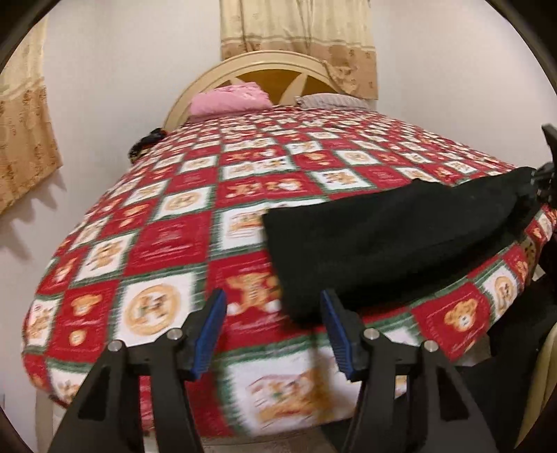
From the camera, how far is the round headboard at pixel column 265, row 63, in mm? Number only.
1349
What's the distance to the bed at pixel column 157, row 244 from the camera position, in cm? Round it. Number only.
22
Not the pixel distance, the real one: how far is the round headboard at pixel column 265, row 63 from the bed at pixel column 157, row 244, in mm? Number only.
1856
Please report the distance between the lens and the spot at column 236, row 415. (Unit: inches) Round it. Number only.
4
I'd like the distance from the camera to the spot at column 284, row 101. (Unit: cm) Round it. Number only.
159
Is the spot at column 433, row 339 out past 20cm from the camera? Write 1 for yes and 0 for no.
0
